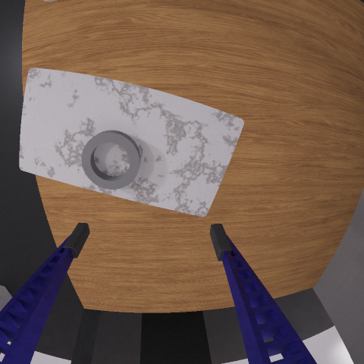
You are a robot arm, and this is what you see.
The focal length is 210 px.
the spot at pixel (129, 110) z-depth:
35 cm
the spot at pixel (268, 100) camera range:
37 cm
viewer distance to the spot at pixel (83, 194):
41 cm
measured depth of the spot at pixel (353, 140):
43 cm
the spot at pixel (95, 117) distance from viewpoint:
35 cm
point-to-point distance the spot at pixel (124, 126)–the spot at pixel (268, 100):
29 cm
